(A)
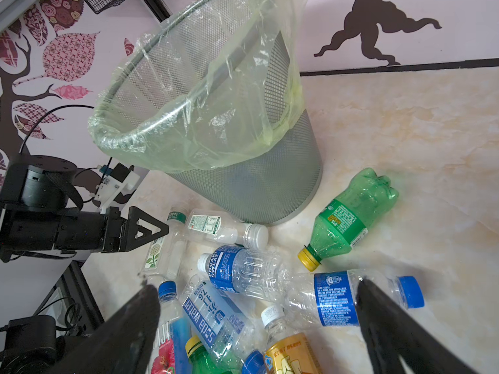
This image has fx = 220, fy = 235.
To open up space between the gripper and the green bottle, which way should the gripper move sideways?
left
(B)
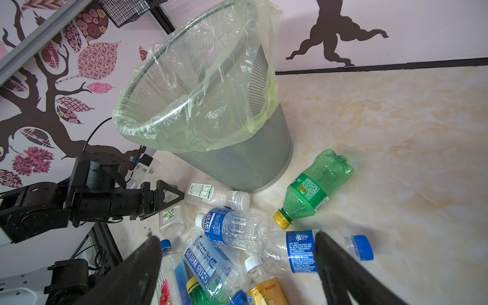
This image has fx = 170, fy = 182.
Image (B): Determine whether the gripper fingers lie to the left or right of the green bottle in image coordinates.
left
